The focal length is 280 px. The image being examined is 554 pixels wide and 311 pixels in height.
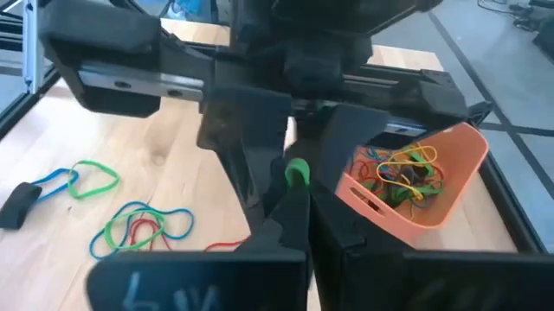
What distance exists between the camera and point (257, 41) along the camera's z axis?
0.389 feet

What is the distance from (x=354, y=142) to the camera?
0.403 ft

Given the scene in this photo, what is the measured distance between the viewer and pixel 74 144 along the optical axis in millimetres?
397

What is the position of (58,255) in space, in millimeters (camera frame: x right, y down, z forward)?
(-235, 110, 302)

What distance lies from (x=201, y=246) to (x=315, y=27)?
27.9 cm

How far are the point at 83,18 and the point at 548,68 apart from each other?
3.337 meters

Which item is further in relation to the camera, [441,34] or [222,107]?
[441,34]

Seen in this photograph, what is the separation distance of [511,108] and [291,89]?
2.438 meters

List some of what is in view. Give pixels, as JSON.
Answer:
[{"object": "green rubber band", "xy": [297, 172]}]

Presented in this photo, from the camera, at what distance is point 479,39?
101.56 inches

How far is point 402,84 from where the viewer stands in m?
0.141

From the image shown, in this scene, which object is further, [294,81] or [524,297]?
[294,81]

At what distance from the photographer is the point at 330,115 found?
0.123m

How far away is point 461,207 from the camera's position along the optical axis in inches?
15.56

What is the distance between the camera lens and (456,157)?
40.7 centimetres

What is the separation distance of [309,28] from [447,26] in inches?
128.76

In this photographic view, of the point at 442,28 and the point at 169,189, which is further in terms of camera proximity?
the point at 442,28

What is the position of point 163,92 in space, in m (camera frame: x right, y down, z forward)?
(-0.049, -0.027, 0.123)
